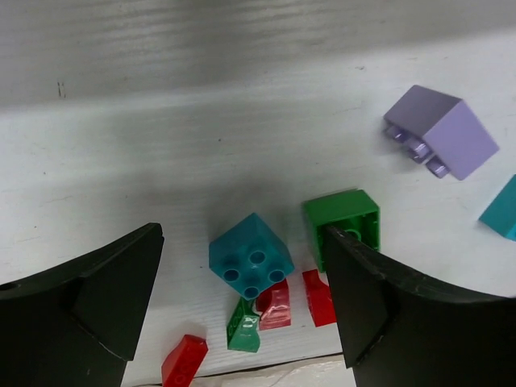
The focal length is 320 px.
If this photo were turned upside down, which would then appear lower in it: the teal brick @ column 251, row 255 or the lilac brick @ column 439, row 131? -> the lilac brick
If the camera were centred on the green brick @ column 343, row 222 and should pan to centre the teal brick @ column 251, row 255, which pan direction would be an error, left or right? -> right
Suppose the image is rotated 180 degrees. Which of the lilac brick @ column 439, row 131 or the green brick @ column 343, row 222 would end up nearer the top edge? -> the green brick
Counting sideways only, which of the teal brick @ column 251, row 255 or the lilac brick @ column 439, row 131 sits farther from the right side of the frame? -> the teal brick
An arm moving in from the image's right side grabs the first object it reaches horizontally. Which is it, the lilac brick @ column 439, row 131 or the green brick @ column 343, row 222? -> the lilac brick
